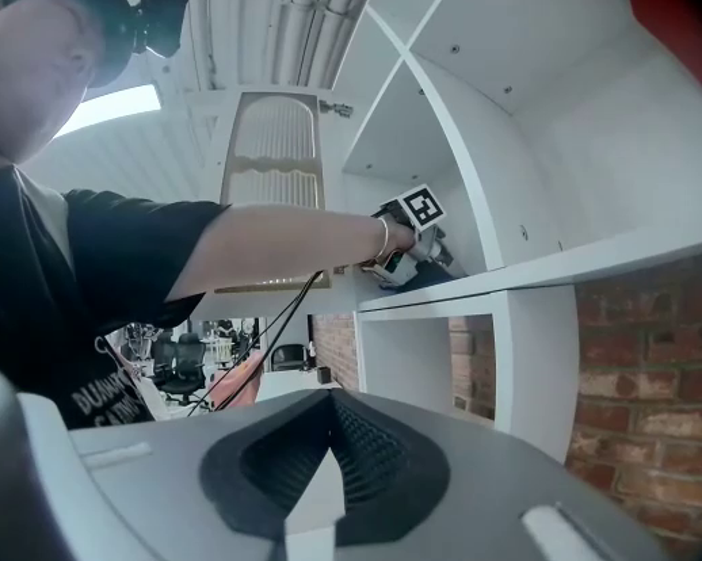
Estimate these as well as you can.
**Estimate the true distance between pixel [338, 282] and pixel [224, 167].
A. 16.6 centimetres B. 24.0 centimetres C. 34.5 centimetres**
C

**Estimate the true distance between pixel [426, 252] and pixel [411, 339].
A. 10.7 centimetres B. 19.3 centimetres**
B

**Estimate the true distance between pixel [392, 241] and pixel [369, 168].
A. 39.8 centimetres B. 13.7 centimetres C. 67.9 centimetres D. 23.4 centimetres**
D

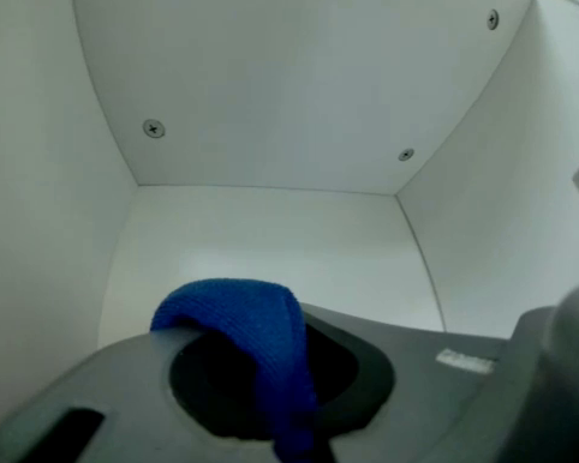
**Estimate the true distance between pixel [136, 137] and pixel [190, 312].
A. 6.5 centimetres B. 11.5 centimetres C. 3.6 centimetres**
B

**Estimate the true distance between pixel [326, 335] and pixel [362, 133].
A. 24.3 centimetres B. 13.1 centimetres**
B

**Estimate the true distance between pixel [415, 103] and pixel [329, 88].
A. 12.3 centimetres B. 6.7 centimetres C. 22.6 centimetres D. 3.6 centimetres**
B

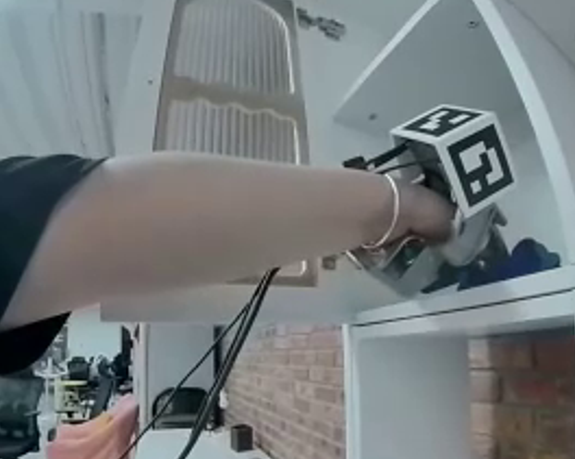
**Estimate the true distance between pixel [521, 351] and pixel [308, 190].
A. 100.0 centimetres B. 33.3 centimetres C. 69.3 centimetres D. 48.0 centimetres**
D

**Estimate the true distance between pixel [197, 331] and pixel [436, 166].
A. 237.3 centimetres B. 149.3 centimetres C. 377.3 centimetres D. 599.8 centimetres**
A

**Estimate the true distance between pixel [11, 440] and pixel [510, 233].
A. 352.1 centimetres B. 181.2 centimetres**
A

